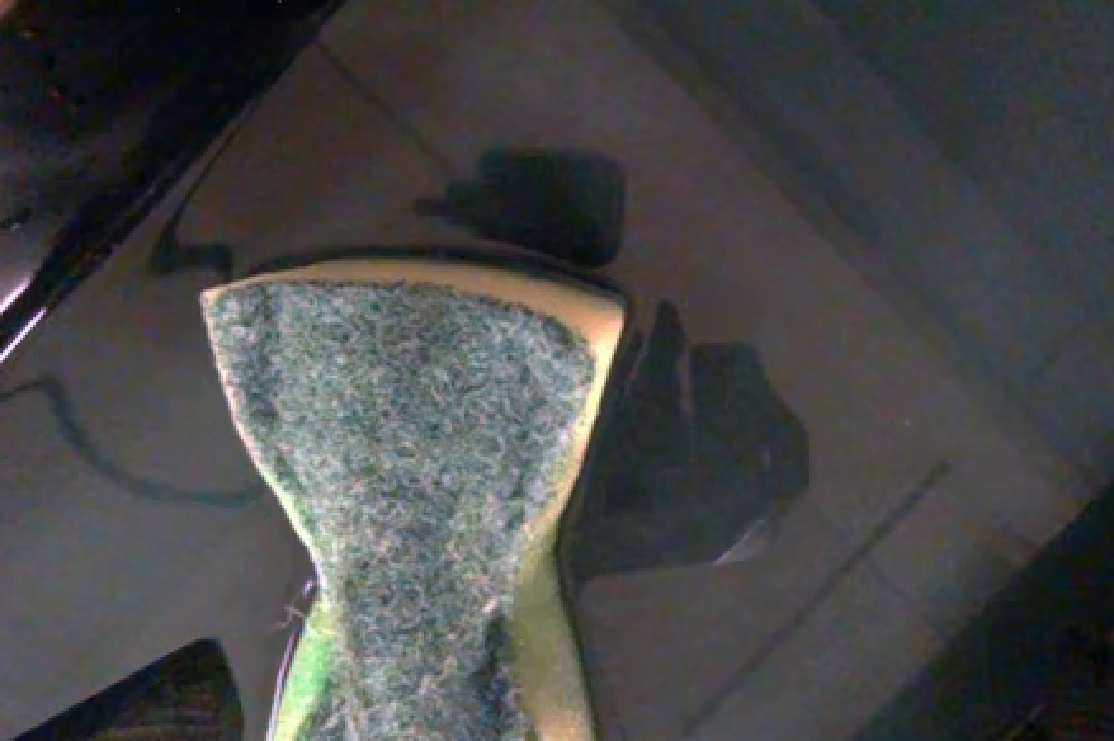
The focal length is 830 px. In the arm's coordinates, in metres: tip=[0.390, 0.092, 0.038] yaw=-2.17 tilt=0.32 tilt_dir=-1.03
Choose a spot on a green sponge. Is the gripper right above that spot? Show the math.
Green sponge: at (412, 371)
Where the gripper would land: (608, 542)
Offset right in the picture ≈ -0.028 m
Offset up in the picture ≈ 0.033 m
Picture right, in the arm's axes = (cos(yaw), sin(yaw)) = (cos(-2.17), sin(-2.17)) = (-0.564, -0.826)
Picture up, in the arm's axes = (-sin(yaw), cos(yaw)) = (0.826, -0.564)
Move = offset right · picture right + offset up · picture up = -0.028 · (-0.564, -0.826) + 0.033 · (0.826, -0.564) = (0.043, 0.005) m
New position = tip + move = (0.390, 0.092) + (0.043, 0.005) = (0.433, 0.097) m
Distance to move = √(0.043² + 0.005²) = 0.043 m
Lined up (within 0.02 m)? 0.043 ≥ 0.02, so no
